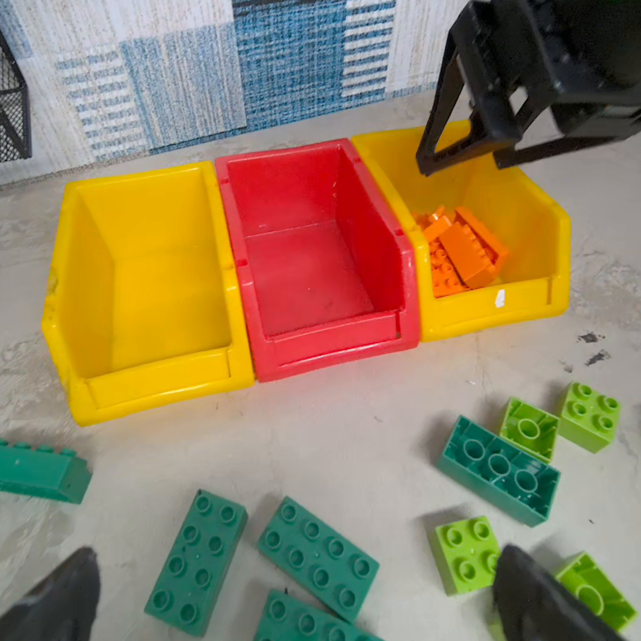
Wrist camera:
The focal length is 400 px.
Q1. Would the gripper have to move left or right to meet the red bin at pixel (x=324, y=254)? Answer in a sentence.
A1. It's right for the red bin at pixel (x=324, y=254).

Q2. whats the distance to the small teal brick at pixel (x=504, y=474) from the gripper fingers
Answer in a sentence.
A2. I estimate 0.198 meters.

Q3. how far ahead along the gripper direction is the yellow bin at pixel (x=145, y=326)
Tell me briefly.
A3. About 0.244 meters along the axis.

